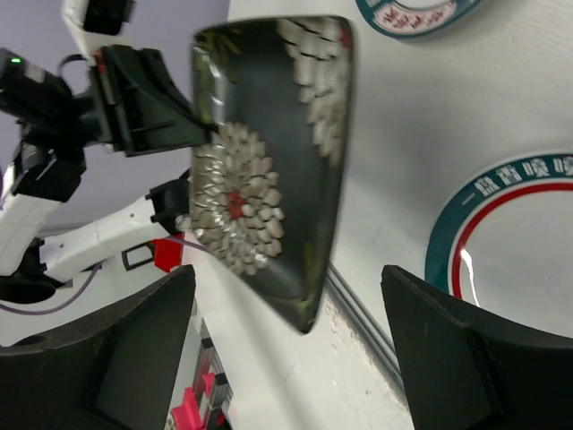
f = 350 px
[request] how far forward along the gripper's pointing direction is the plate @ (406, 18) relative to the finger tips
A) 49.9 cm
B) 26.9 cm
C) 92.5 cm
D) 14.5 cm
[reply] B
[request] Does reaching the plate @ (406, 18) mean moving the hand left or right?
A) left
B) right
[reply] B
